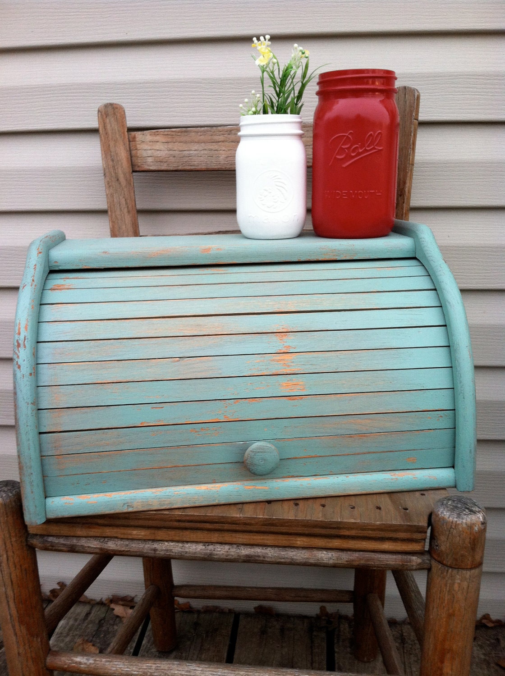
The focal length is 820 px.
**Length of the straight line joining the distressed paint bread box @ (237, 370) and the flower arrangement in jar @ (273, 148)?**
0.237 meters

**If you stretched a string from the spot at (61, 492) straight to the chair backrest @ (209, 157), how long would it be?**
0.450 meters

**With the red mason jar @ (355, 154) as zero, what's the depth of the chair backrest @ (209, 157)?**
0.166 meters

